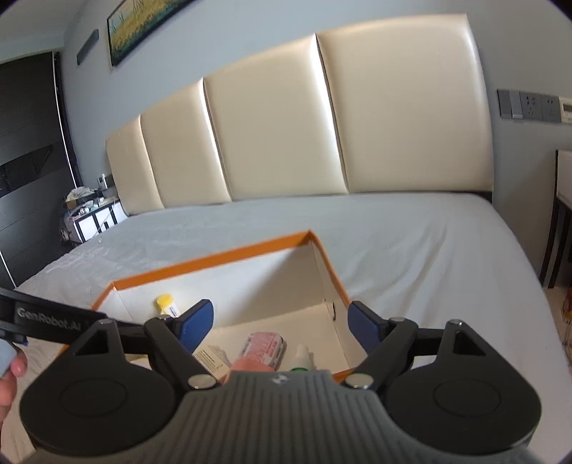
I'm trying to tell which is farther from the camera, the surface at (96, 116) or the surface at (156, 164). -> The surface at (96, 116) is the more distant one.
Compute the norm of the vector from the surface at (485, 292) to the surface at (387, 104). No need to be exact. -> They're about 22 inches apart.
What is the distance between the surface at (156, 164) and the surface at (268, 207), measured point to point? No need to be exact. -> Somewhere around 27 inches.
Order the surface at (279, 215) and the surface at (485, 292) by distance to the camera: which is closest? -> The surface at (485, 292), it seems.
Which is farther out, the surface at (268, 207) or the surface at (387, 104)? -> The surface at (268, 207) is further away.
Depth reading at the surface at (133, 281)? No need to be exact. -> It's roughly 13 inches from the lens.
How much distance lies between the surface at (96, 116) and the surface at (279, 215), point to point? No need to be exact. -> I get 65 inches.
